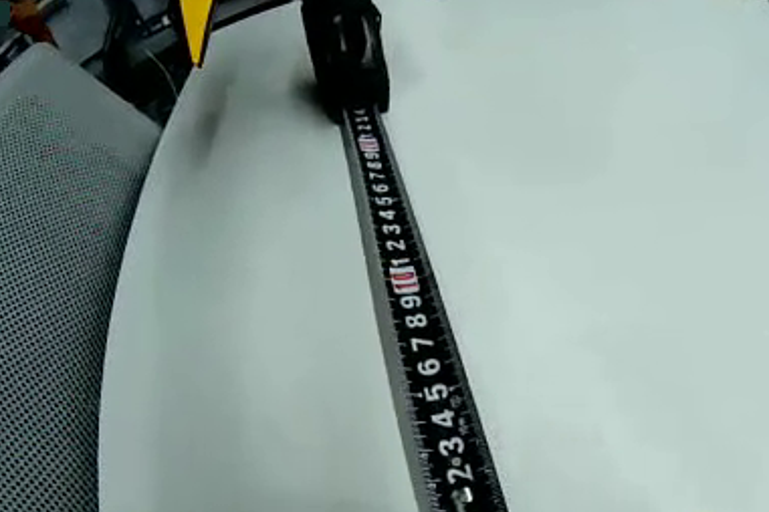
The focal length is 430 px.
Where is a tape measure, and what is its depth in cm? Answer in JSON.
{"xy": [455, 474], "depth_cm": 13.3}
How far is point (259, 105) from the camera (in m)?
0.276
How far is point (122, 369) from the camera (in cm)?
17.2
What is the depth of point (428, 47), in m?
0.294
